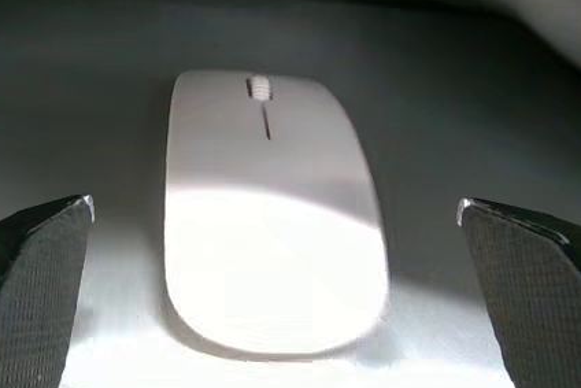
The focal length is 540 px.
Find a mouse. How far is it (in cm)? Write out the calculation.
Position in the image: (273, 211)
Edge pixels: (165, 214), (380, 214)
Apparent size = 380 − 165 = 215 px
True size ≈ 5.5 cm
Distance = focal length × true size ÷ apparent size = 540 × 5.5 ÷ 215 = 13.8 cm
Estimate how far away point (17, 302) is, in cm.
6.9
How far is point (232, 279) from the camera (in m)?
0.12
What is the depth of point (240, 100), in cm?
17.0
